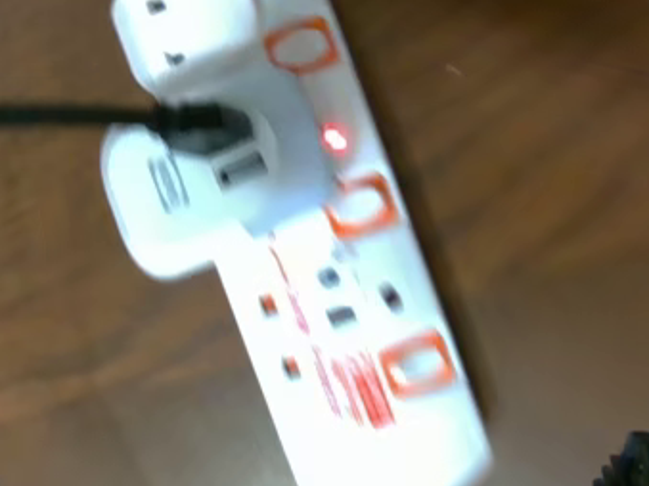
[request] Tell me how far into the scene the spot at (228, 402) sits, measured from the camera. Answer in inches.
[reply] 9.4 inches
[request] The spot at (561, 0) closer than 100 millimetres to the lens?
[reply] no
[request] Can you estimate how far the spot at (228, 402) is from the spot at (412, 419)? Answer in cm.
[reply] 7.7 centimetres
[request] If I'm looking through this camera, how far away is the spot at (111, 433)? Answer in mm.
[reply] 250 millimetres
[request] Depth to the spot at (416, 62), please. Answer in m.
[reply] 0.219 metres
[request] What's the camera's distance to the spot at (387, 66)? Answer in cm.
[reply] 22.1 centimetres
